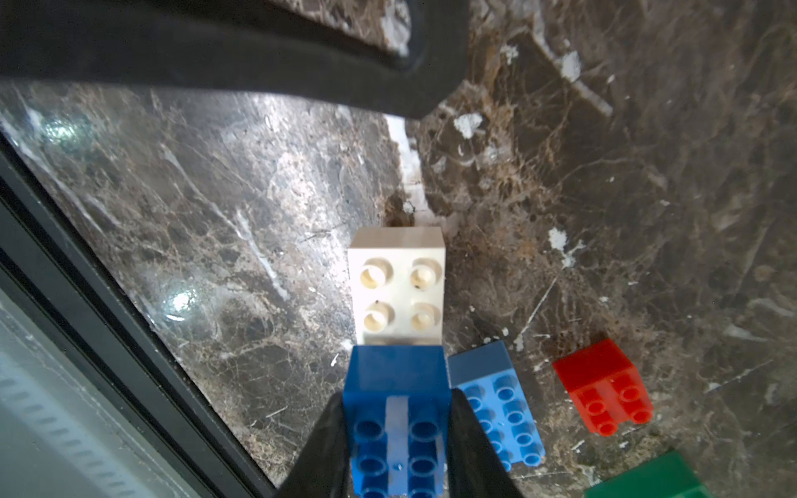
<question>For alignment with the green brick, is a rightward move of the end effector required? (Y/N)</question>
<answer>Y</answer>
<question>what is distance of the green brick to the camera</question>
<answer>0.172 m</answer>
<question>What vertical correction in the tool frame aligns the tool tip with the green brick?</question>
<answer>0.107 m down</answer>
